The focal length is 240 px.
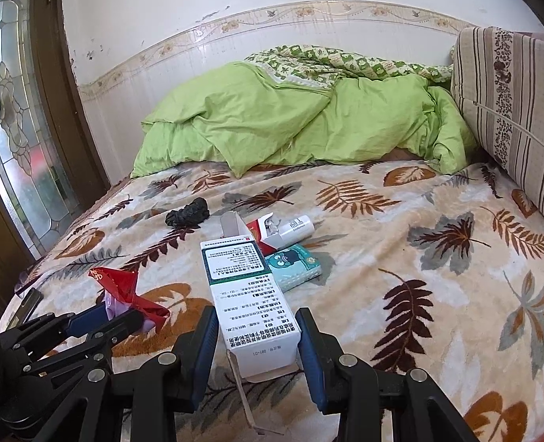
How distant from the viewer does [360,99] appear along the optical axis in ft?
1.932

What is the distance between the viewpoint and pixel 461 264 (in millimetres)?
242

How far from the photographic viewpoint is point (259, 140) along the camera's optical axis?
23.69 inches

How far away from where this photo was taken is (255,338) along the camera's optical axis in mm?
92

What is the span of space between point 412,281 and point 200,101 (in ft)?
2.184

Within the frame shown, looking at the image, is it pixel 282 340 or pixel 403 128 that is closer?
pixel 282 340

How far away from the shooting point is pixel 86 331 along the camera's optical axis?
0.472 feet

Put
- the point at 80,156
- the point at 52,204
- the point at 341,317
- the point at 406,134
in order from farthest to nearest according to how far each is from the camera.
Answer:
the point at 80,156, the point at 52,204, the point at 406,134, the point at 341,317

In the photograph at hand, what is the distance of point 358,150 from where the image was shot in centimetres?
57.8

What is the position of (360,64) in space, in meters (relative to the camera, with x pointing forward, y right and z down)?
(0.641, 0.295, -0.519)

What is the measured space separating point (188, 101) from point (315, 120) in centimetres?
37.9

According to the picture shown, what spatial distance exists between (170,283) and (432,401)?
31.6 cm

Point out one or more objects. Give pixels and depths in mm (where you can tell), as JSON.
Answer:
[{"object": "small white bottle", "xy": [297, 225], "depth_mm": 330}, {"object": "glass-panelled door", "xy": [10, 114]}]

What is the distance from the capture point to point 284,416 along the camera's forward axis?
0.462 ft

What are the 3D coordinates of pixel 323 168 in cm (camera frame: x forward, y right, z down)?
(58.2, 12.8, -13.1)

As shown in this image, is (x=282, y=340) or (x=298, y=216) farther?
(x=298, y=216)

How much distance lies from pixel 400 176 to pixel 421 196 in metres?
0.146

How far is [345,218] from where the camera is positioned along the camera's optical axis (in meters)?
0.376
